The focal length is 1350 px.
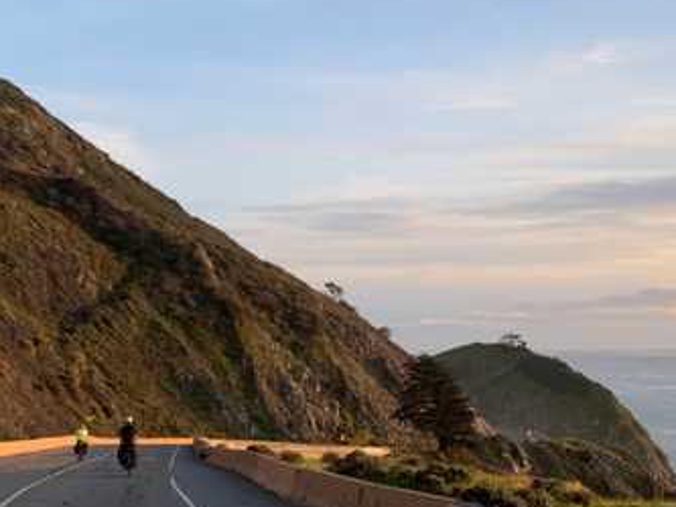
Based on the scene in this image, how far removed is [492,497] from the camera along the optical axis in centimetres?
2112

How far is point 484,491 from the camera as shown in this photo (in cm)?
2181

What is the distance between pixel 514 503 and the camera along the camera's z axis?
69.4ft

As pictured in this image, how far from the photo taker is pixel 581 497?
25.3m
